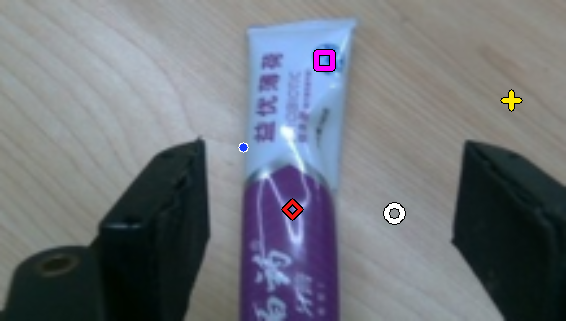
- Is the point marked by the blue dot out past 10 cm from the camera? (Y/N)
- Y
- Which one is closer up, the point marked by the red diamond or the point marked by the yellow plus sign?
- the point marked by the red diamond
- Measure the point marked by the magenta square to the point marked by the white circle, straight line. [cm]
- 7 cm
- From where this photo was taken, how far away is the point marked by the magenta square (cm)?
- 18 cm
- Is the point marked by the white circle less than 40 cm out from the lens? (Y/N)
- Y
